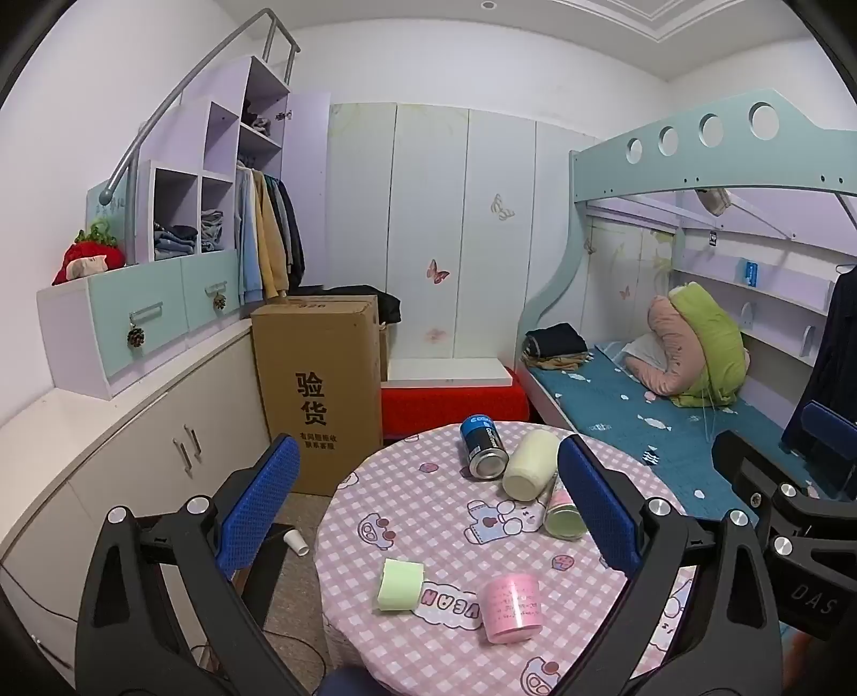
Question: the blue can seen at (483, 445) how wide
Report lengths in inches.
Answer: Looks like 2.3 in.

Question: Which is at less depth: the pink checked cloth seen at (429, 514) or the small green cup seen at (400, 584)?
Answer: Should be the small green cup.

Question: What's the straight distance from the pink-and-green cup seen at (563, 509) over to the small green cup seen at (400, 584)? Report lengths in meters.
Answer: Around 0.223 m.

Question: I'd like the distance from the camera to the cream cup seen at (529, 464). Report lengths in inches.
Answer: 17.3 in from the camera.

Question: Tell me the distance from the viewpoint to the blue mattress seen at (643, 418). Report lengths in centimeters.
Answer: Around 116.6 cm.

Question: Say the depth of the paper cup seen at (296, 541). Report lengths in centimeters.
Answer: I'd estimate 102.8 cm.

